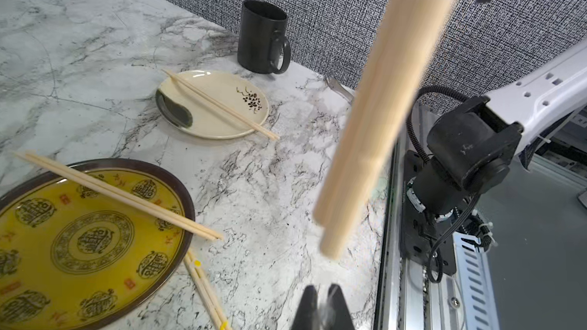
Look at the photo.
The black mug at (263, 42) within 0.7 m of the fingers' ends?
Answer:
yes
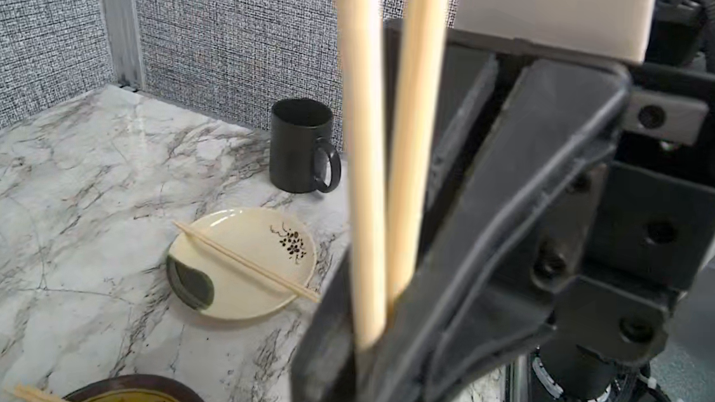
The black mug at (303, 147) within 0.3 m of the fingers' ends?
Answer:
no
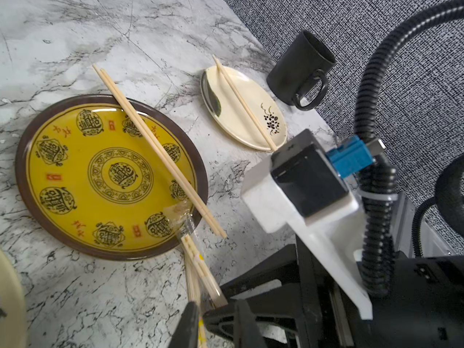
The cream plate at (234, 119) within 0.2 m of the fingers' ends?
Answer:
no
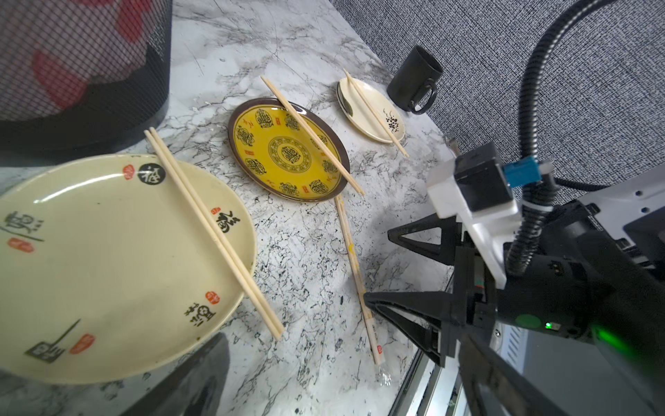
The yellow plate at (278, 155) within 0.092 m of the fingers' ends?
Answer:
no
